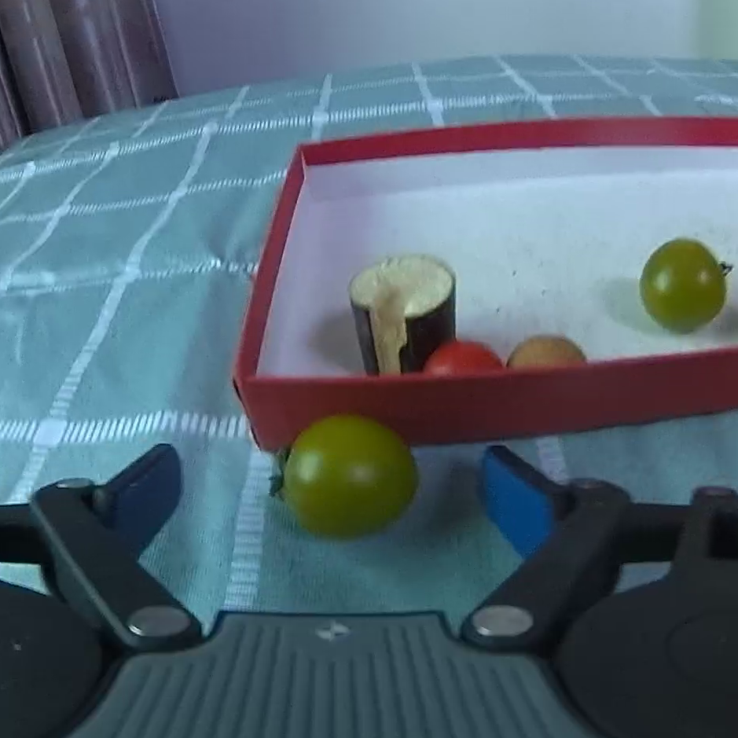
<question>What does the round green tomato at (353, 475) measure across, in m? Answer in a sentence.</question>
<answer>Edge to edge, the round green tomato at (353, 475) spans 0.034 meters.</answer>
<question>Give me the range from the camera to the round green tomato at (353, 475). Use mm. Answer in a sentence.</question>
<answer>The round green tomato at (353, 475) sits 141 millimeters from the camera.</answer>
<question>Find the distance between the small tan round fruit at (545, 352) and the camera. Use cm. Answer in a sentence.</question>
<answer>From the lens, the small tan round fruit at (545, 352) is about 16.7 centimeters away.</answer>
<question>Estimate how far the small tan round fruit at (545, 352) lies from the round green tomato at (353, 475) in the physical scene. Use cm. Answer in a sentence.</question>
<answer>distance from the round green tomato at (353, 475) to the small tan round fruit at (545, 352) is roughly 7.0 centimeters</answer>
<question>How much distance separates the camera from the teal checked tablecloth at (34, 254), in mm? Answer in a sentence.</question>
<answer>The depth of the teal checked tablecloth at (34, 254) is 334 millimeters.</answer>
